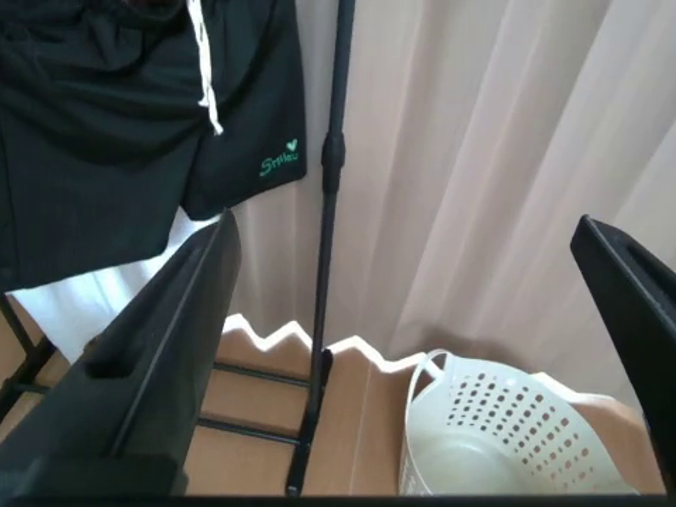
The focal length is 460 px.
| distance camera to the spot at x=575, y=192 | 0.840 m. |
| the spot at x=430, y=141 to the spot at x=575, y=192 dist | 0.300 m. |
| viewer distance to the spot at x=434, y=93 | 0.777 m. |
